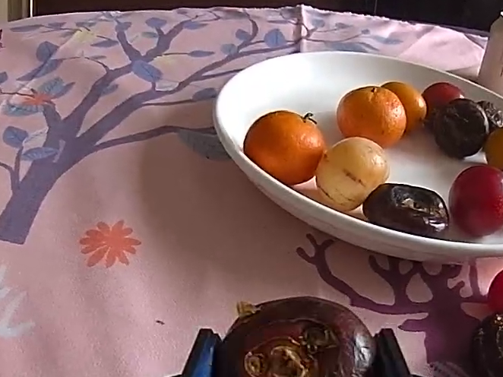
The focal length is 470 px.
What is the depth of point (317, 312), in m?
0.11
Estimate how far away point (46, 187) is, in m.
0.26
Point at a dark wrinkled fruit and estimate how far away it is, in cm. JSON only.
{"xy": [293, 364], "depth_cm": 10.0}
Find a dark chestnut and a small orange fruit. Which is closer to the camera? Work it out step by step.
Dark chestnut: at (412, 210), depth ~ 22.7 cm
Small orange fruit: at (374, 113), depth ~ 29.2 cm
Comparison: 22.7 < 29.2
Closer: dark chestnut
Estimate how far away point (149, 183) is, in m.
0.27
